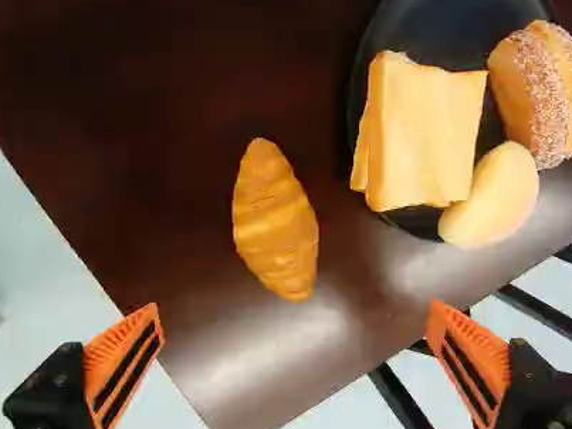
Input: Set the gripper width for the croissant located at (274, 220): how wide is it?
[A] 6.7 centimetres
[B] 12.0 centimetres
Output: [A]
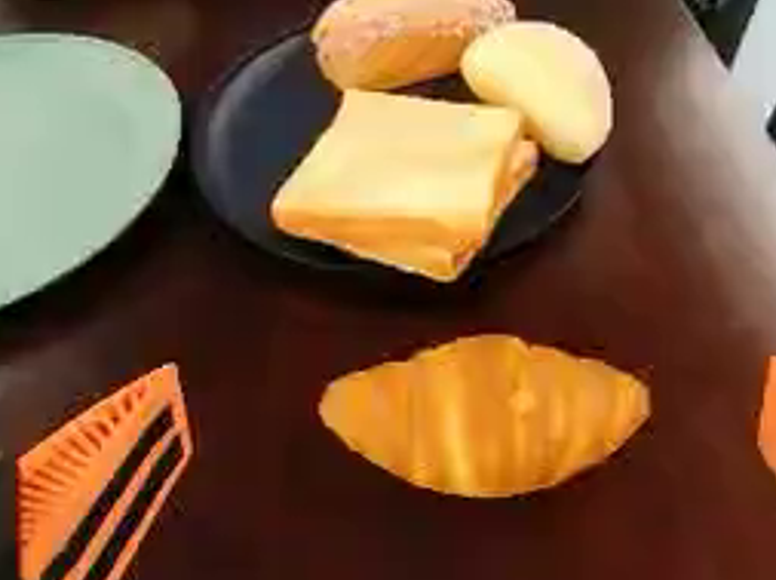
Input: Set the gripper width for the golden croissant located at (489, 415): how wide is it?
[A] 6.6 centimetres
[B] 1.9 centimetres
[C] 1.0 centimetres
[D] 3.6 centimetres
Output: [A]
